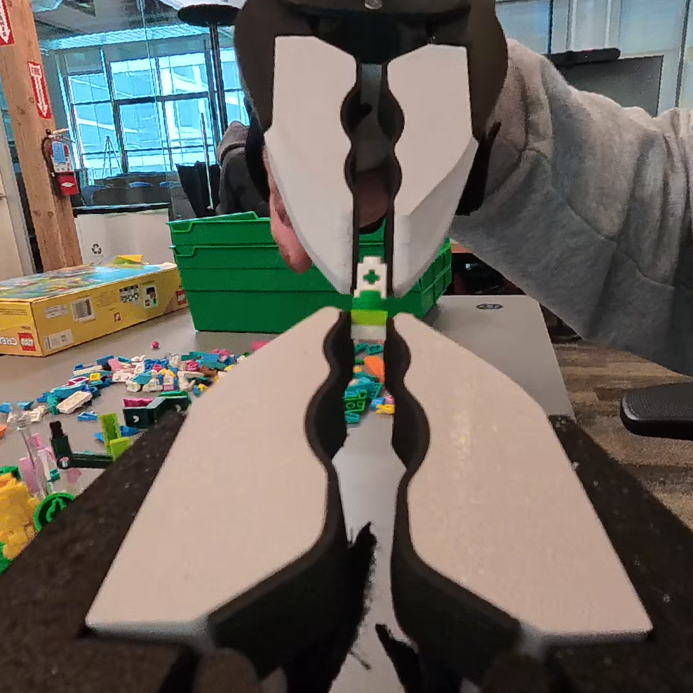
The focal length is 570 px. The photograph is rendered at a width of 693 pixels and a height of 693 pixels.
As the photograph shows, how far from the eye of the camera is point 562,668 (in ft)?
0.19

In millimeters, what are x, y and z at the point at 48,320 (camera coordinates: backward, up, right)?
(-620, 25, -317)

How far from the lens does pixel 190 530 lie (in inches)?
2.93

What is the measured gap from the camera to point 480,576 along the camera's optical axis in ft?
0.22

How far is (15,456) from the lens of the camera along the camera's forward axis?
0.38m

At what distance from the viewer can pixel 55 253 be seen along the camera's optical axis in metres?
3.66

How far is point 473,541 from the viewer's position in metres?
0.07

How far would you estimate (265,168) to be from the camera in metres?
0.24

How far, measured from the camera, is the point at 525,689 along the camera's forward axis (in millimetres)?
56

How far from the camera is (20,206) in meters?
5.11
